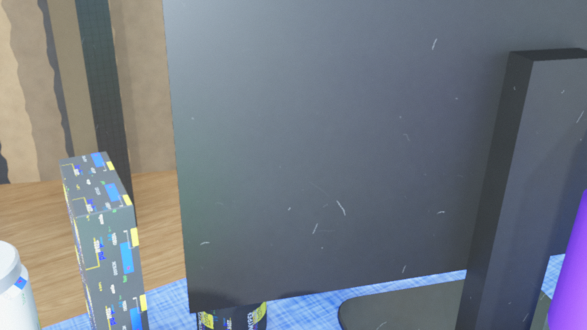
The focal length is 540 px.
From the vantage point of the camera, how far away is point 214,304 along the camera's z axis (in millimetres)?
393

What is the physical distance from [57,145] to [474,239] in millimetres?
2501

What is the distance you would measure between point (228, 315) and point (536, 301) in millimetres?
257

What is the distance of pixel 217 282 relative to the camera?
38.5 cm

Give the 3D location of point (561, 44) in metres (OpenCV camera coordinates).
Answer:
(0.185, -0.083, 0.371)

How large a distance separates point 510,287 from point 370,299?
153mm

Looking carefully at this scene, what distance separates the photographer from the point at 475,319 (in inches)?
17.13

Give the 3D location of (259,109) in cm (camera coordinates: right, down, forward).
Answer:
(-2.1, -3.5, 33.5)

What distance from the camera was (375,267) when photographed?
41.7cm

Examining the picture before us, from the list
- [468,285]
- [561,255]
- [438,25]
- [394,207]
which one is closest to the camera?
[438,25]

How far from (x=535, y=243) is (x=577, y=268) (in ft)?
0.475

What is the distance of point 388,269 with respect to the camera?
421 mm

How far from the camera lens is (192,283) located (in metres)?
0.380

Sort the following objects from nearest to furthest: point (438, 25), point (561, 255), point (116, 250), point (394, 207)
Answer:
point (438, 25) → point (116, 250) → point (394, 207) → point (561, 255)

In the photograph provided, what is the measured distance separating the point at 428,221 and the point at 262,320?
0.183m

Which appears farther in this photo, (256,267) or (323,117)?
(256,267)

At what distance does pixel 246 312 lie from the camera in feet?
1.538

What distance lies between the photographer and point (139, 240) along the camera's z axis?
2198 millimetres

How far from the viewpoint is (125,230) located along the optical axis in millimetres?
369

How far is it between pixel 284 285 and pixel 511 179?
18.0 centimetres

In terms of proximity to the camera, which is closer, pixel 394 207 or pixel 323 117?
pixel 323 117

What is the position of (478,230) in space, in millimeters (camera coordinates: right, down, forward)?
(144, 51, 419)

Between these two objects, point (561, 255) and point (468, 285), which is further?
point (561, 255)
